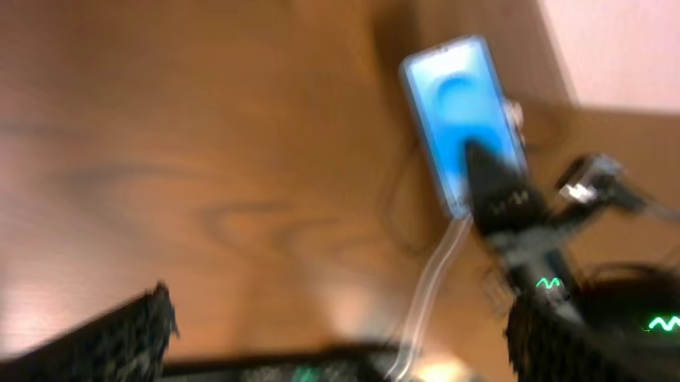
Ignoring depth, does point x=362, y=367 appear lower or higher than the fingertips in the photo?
lower
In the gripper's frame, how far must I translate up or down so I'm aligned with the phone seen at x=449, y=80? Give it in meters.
up: 0.026
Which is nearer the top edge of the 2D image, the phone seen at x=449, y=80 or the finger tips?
the phone seen at x=449, y=80
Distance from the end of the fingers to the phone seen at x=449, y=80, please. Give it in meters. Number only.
0.273
